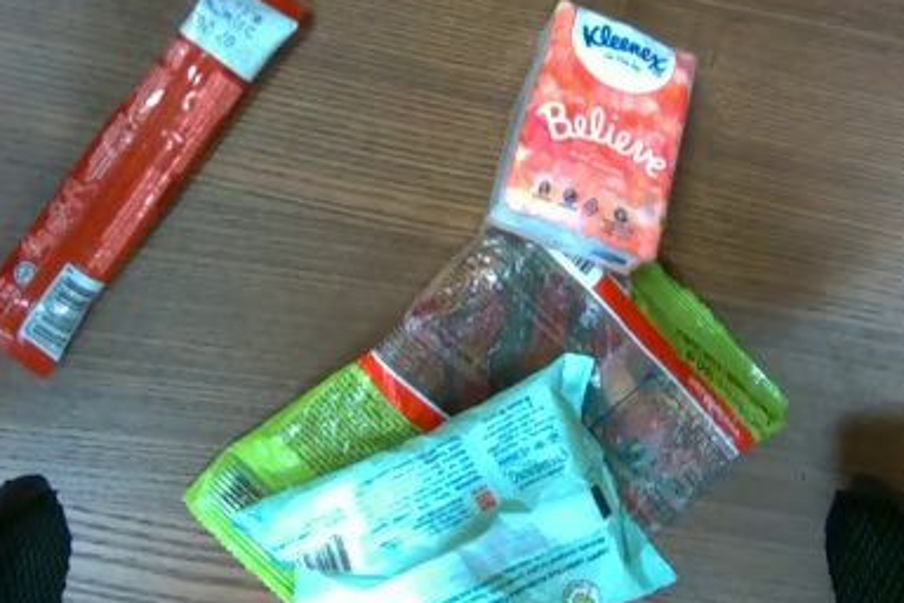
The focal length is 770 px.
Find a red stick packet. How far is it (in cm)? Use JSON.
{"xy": [22, 314], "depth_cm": 25.1}
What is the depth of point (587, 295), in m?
0.255
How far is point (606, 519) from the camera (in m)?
0.233
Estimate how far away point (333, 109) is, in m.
0.263
